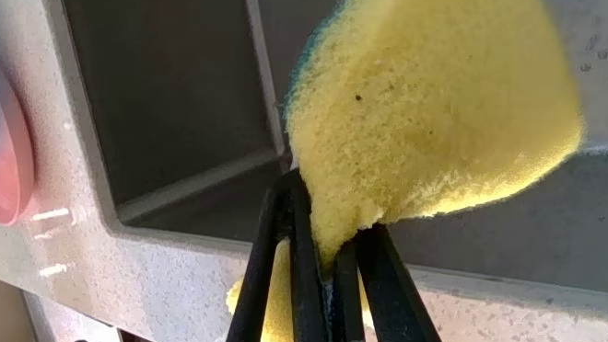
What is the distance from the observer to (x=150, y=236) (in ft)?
1.562

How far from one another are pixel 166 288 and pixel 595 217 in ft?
1.023

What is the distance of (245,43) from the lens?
636 mm

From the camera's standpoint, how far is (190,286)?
444mm

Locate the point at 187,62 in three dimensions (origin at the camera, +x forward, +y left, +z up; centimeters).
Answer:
(58.8, 11.7, 10.7)

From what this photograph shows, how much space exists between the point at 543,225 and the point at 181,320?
28.4cm

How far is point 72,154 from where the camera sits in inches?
20.96

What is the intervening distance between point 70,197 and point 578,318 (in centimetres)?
45.9

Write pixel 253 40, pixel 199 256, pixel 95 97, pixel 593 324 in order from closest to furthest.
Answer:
pixel 593 324 < pixel 199 256 < pixel 95 97 < pixel 253 40

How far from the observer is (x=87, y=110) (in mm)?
517

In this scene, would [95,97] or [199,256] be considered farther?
[95,97]

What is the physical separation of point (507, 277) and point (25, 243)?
58.8cm

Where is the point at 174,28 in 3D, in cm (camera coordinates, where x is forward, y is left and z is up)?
(57.8, 12.7, 13.7)

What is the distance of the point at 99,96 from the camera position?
0.525 meters

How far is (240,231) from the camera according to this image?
440mm

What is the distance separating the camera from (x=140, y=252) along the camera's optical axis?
0.488 meters

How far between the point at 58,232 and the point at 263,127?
0.803 feet

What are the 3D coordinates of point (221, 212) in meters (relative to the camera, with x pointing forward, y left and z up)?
(0.501, 0.071, -0.036)

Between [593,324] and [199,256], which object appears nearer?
[593,324]

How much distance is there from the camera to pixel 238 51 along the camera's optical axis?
2.066 feet

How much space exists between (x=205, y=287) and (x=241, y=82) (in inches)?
10.75

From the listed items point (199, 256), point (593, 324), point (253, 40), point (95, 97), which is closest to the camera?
point (593, 324)
